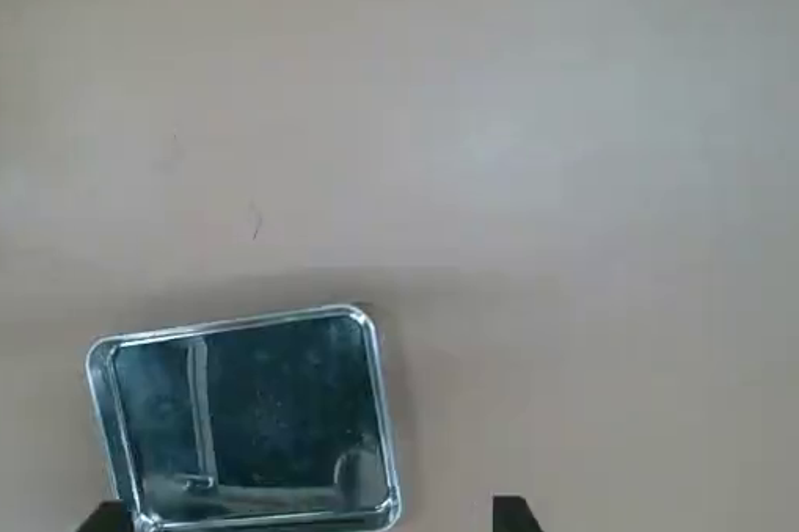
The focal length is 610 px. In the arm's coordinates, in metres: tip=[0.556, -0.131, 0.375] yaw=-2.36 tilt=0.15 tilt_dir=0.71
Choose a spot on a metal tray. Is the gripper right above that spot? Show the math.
Metal tray: at (247, 430)
Going straight down, the gripper lands at: (408, 306)
Error right in the picture ≈ -0.145 m
Error up in the picture ≈ -0.115 m
Picture right, in the arm's axes = (cos(yaw), sin(yaw)) = (cos(-2.36), sin(-2.36)) = (-0.710, -0.704)
Picture up, in the arm's axes = (-sin(yaw), cos(yaw)) = (0.704, -0.710)
Move = error right · picture right + error up · picture up = -0.145 · (-0.710, -0.704) + (-0.115) · (0.704, -0.710) = (0.022, 0.184) m
Target = tip + move = (0.556, -0.131) + (0.022, 0.184) = (0.578, 0.053) m
Distance to move = √(0.022² + 0.184²) = 0.185 m
Lined up (within 0.02 m)? 0.185 ≥ 0.02, so no
